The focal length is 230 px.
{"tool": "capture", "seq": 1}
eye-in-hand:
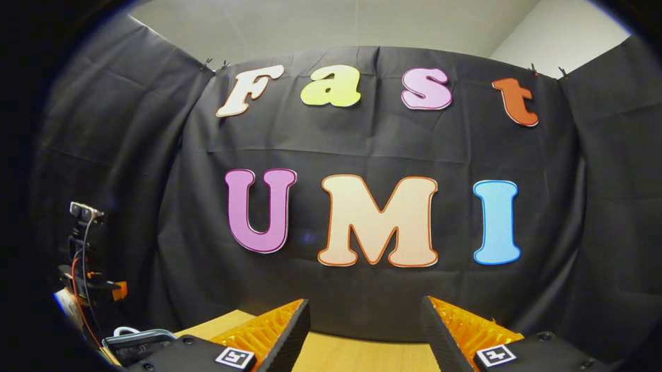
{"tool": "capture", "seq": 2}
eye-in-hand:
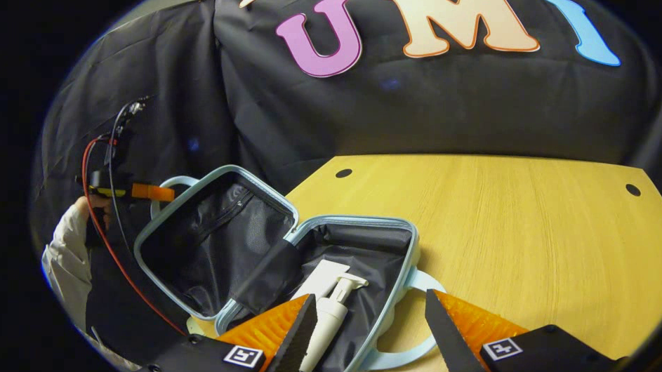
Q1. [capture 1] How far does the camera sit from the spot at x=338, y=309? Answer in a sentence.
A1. The spot at x=338, y=309 is at a depth of 63.8 cm.

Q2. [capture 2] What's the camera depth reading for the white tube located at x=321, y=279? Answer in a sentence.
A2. The camera sees the white tube located at x=321, y=279 at a depth of 33.8 cm.

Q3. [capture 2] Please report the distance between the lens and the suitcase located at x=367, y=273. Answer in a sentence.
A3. The distance from the camera to the suitcase located at x=367, y=273 is 32.9 cm.

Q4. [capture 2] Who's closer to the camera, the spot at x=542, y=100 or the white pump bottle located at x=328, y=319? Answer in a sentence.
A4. Of the white pump bottle located at x=328, y=319 and the spot at x=542, y=100, the one nearer the lens is the white pump bottle located at x=328, y=319.

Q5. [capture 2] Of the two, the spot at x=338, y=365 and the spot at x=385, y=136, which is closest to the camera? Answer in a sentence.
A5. Between the spot at x=385, y=136 and the spot at x=338, y=365, the nearer to the camera turns out to be the spot at x=338, y=365.

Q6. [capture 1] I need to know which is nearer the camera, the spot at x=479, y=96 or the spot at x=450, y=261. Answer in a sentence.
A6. Of the two, the spot at x=479, y=96 and the spot at x=450, y=261, the one nearest the camera is the spot at x=450, y=261.

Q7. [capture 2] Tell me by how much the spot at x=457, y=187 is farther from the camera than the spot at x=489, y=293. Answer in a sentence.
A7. The spot at x=457, y=187 is more remote from the camera than the spot at x=489, y=293 by 24.5 cm.

